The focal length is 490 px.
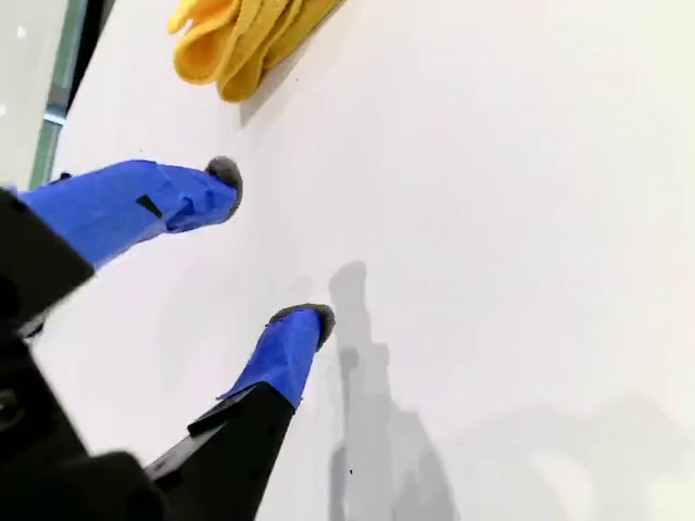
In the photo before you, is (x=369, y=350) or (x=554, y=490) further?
(x=369, y=350)

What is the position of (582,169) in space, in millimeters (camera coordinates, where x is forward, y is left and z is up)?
(123, -58, 22)

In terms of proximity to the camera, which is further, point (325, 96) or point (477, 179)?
point (325, 96)

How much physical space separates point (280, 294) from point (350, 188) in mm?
56

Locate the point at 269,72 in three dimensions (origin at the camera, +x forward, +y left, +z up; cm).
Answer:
(25.3, 4.2, 9.7)

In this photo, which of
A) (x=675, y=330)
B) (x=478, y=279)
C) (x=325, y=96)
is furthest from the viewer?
(x=325, y=96)

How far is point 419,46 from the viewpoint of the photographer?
0.173 m

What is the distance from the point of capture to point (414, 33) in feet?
0.578

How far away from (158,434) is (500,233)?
218 millimetres

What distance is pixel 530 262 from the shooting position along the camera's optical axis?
0.129 metres

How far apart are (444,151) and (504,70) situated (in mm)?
29

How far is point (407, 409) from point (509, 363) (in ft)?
0.123

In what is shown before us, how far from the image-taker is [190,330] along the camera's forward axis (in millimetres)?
262

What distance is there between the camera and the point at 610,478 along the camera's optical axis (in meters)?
0.108

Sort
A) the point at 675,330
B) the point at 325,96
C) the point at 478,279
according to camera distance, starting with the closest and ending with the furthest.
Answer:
the point at 675,330 < the point at 478,279 < the point at 325,96

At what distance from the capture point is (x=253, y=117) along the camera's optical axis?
257 millimetres

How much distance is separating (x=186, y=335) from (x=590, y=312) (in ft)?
0.685

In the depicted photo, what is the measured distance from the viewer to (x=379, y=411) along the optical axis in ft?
0.519

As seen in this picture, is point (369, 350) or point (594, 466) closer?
point (594, 466)

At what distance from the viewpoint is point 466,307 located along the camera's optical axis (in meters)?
0.141

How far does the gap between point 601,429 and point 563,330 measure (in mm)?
23

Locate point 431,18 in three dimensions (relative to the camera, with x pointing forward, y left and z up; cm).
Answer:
(17.1, -2.8, 8.3)

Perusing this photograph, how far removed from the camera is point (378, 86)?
7.35 inches
